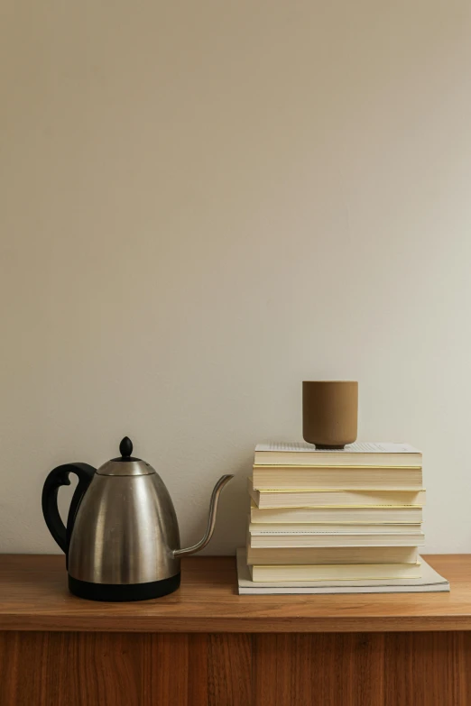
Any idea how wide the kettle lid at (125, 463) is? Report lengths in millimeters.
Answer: 64 millimeters
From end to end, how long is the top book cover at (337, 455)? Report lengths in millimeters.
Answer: 209 millimeters
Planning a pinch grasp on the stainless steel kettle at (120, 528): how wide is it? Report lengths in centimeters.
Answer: 23.5 centimeters
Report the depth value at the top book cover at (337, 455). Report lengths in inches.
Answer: 49.7 inches
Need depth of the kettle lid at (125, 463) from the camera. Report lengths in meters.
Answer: 1.244 meters
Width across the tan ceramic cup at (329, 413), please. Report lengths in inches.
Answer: 2.8 inches
